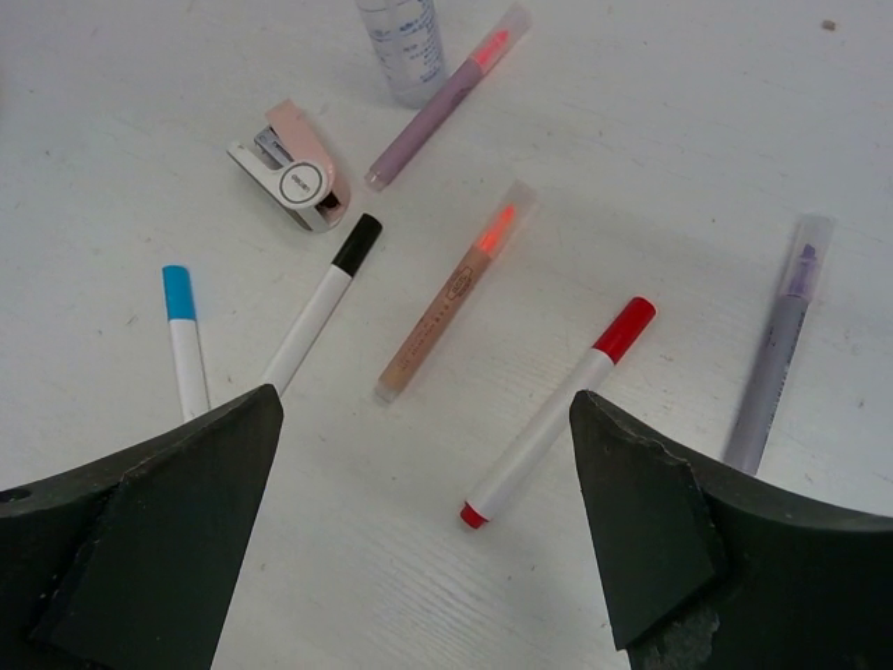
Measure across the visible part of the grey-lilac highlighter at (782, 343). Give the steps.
Actual span ≈ 1.4 cm
Edge pixels: (763, 337), (796, 348)
Span in the image = sqrt((796 - 763)^2 + (348 - 337)^2) = 35 px
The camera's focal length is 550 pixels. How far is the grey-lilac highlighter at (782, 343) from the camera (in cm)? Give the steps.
Distance from the camera = focal length * actual span / span in the image = 550 * 1.4 / 35 = 22.0 cm
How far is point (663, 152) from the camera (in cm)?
25.8
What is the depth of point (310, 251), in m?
0.277
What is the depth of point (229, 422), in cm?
11.7
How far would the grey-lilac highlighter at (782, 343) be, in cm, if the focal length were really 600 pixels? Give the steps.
Distance from the camera = focal length * actual span / span in the image = 600 * 1.4 / 35 = 24.0 cm
